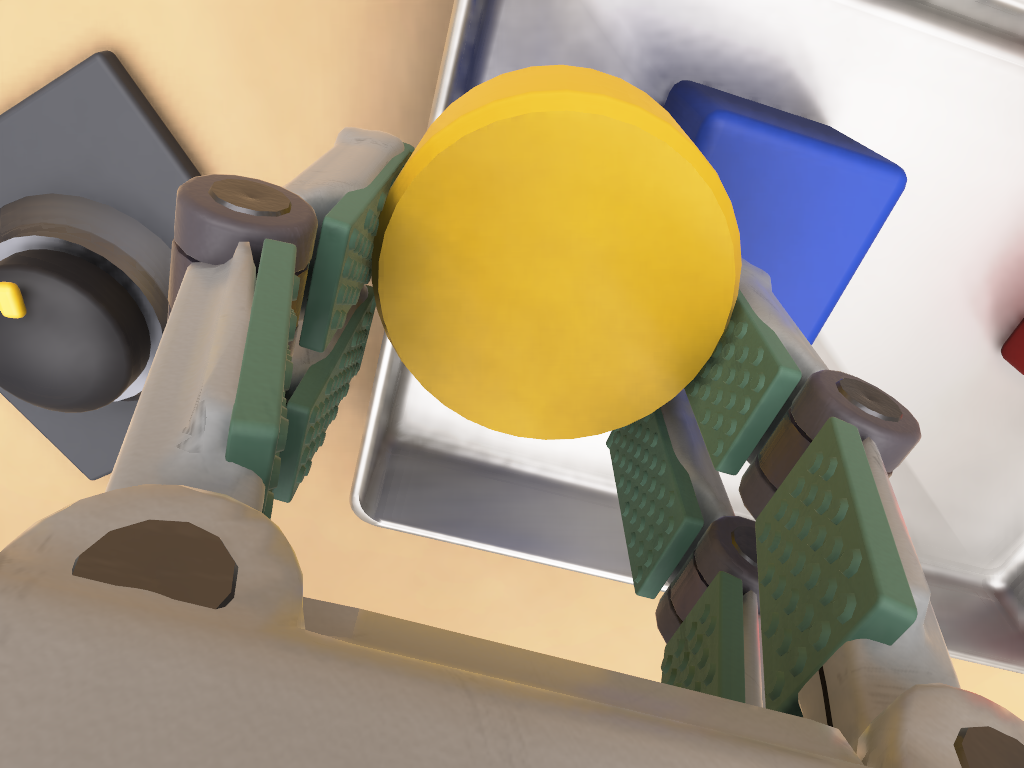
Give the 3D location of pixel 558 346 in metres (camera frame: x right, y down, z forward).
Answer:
(0.008, -0.006, 0.113)

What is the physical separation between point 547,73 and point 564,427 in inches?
2.32

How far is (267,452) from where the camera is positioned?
53mm

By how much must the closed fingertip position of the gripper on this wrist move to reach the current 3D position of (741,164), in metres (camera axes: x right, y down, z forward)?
(0.047, -0.040, 0.017)

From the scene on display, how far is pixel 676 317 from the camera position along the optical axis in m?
0.110

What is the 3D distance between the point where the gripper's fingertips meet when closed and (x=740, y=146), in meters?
0.065

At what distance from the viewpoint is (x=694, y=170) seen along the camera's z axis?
0.320 ft

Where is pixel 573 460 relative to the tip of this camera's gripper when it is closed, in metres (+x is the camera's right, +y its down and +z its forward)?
(0.021, 0.035, 0.120)

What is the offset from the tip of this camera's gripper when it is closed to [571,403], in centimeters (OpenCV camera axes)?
(0.9, 1.0, -1.0)

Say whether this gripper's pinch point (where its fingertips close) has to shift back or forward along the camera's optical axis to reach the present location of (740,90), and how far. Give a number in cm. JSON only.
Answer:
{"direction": "forward", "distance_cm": 5.3}

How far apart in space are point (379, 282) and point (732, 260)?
55 mm

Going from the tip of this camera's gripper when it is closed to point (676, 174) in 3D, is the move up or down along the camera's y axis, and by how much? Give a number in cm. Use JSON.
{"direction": "up", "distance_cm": 2.3}

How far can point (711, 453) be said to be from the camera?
108 mm

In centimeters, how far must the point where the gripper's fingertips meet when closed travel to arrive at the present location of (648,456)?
3.3

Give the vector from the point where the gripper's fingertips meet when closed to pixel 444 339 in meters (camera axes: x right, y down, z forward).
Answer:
(-0.013, -0.001, -0.016)

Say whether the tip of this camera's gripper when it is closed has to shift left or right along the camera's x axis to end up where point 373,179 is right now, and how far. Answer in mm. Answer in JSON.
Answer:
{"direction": "left", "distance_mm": 22}

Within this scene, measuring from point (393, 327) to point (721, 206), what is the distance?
2.13 inches

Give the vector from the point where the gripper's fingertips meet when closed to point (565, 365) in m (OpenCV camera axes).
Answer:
(0.007, 0.004, -0.014)

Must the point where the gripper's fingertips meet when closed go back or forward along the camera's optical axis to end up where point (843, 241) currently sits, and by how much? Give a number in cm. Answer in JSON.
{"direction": "forward", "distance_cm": 2.5}

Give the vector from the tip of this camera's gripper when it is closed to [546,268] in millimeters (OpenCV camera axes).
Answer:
(4, -11, -23)
